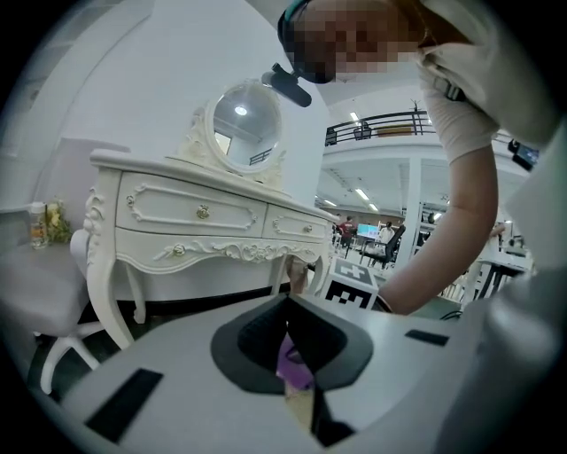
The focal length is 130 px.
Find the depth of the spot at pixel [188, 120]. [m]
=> ~0.491 metres
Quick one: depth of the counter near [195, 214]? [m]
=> ~0.281 metres
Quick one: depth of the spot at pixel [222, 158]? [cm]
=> ~63.5 centimetres
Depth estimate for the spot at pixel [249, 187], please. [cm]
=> ~36.3 centimetres
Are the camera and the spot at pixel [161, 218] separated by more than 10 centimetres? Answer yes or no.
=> yes
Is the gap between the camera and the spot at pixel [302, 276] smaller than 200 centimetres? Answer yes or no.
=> yes
